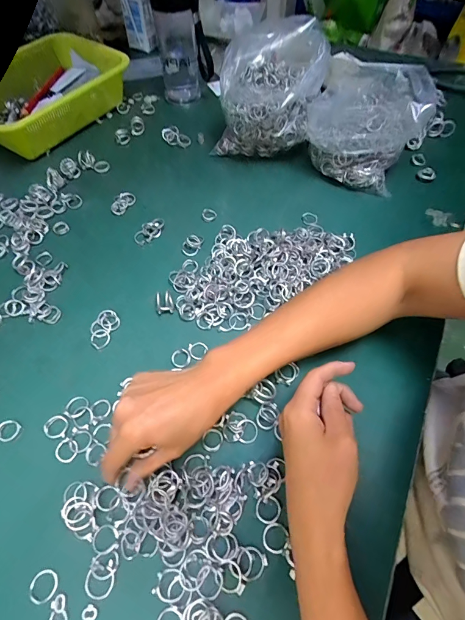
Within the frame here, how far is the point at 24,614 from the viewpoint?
0.872ft

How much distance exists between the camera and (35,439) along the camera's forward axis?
1.095 feet

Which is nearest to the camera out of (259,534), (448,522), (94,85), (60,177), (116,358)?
(448,522)

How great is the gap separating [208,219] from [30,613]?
1.436 feet

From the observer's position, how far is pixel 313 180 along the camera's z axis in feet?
1.736

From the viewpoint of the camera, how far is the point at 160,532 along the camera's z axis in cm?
28.4

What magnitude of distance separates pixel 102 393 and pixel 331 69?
2.146ft

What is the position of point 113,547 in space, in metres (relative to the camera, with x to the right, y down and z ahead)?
(-0.097, 0.194, 0.287)

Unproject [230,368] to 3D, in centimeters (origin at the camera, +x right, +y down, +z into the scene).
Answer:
(-0.1, 4.9, 29.5)

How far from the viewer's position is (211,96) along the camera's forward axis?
2.179 ft

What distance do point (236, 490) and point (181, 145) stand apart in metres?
0.519

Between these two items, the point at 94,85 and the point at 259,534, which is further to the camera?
the point at 94,85

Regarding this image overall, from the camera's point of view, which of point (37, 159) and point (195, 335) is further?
point (37, 159)

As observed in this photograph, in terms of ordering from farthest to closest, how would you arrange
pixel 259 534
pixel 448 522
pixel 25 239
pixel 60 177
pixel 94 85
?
pixel 94 85 > pixel 60 177 > pixel 25 239 > pixel 259 534 > pixel 448 522

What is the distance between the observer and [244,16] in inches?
27.39

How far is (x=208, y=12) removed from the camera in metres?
0.638

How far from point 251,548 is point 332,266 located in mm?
310

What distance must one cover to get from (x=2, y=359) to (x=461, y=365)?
24.97 inches

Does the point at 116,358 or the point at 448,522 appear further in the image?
the point at 116,358

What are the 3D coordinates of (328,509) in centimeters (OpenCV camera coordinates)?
(6.1, 12.6, 22.2)

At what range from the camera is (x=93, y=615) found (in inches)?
10.44

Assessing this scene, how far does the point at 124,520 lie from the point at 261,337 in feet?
0.635

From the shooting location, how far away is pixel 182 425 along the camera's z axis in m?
0.273
